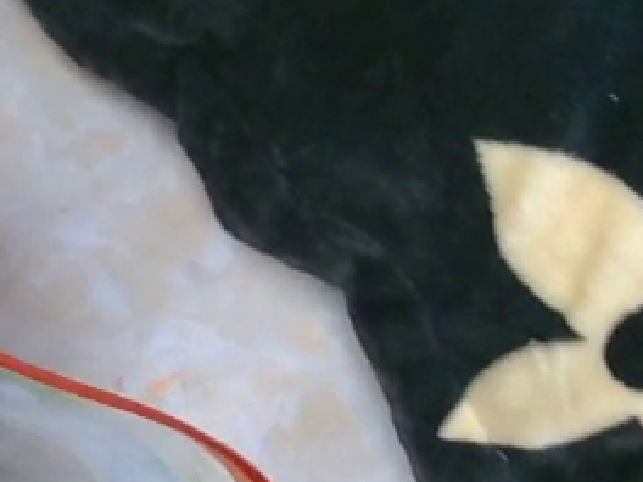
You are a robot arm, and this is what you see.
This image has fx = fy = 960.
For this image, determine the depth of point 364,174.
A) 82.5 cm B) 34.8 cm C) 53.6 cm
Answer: B
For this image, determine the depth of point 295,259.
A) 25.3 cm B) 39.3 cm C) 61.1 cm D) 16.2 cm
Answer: B
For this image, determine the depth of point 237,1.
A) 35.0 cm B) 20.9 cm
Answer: A
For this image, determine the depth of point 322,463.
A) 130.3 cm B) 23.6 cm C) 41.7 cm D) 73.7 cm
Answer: C
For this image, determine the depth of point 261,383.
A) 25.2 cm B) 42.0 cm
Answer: B
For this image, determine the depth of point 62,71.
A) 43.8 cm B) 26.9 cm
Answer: A
